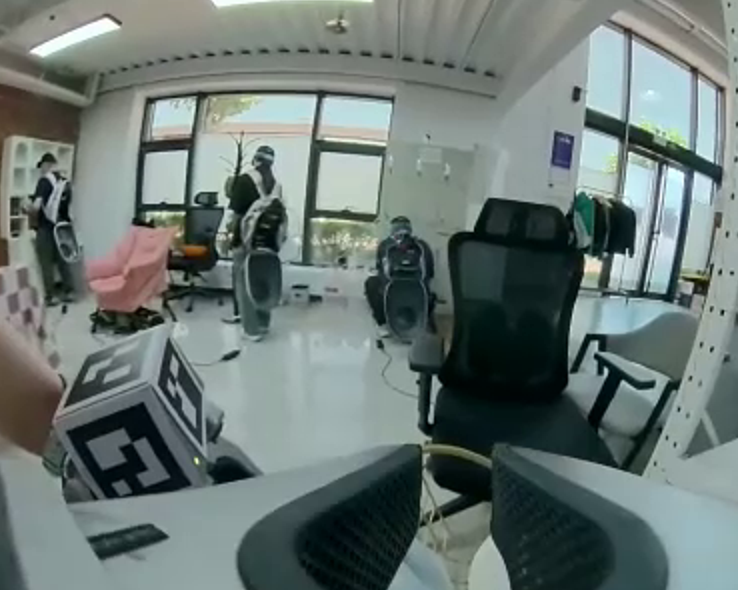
The z-distance from the camera to the surface at 421,157 is 2.87 m.
In this image, the depth of the surface at 217,289 is roughly 3.54 m.
From the lens, the surface at 621,211 is about 2.90 m away.
